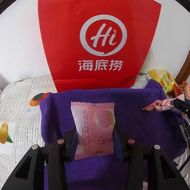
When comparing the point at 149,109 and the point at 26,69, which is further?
the point at 26,69

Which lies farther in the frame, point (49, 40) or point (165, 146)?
point (165, 146)

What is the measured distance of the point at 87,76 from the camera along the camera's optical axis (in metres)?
0.204

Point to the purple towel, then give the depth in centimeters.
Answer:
[133,111], 21.5 centimeters

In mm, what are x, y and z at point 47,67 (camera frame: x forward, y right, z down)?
(278, -168, -100)

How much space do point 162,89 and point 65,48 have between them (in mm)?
292

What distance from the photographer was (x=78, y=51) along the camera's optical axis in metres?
0.152

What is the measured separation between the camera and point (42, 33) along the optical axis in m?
0.109

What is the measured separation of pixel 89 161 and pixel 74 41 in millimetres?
220

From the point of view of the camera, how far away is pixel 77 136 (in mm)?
89

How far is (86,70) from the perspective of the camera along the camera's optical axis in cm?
19.0

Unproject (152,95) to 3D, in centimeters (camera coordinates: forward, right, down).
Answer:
(23.5, 17.5, -0.2)

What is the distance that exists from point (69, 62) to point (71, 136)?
14.2 cm

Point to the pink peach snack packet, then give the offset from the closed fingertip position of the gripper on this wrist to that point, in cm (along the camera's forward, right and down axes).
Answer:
(93, 128), offset (-3.5, -0.2, -0.7)

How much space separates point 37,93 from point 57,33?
196 mm

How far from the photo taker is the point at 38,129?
168 millimetres

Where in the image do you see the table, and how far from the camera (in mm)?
(19, 111), 189 mm

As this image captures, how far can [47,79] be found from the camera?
282mm

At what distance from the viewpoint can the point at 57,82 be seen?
207 millimetres
